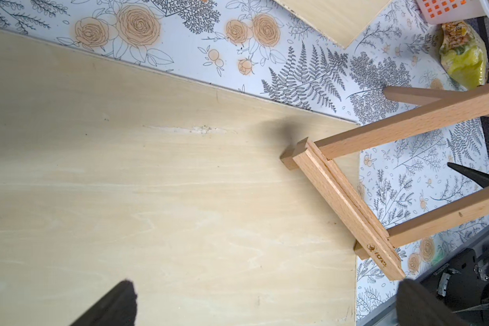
**Question:** Tell me the distance from the viewpoint to the board at (x=72, y=171). Answer in cm. Digits only.
**Answer:** 22.5

**Question:** So is the board at (x=72, y=171) left of the fingers, or right of them?
**Answer:** left

